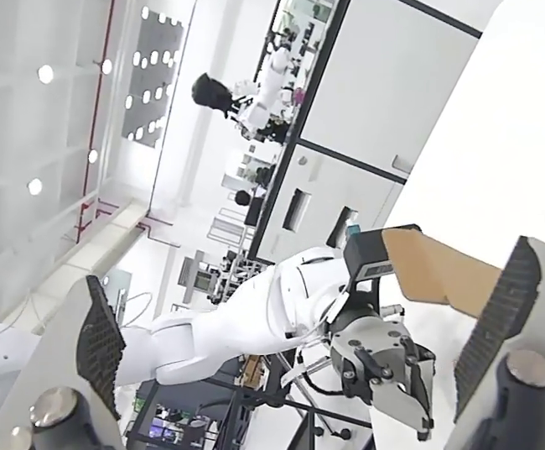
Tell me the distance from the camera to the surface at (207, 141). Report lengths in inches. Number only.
233

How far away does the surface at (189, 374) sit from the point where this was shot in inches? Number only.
23

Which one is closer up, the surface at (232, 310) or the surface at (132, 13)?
surface at (232, 310)

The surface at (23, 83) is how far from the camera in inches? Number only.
187

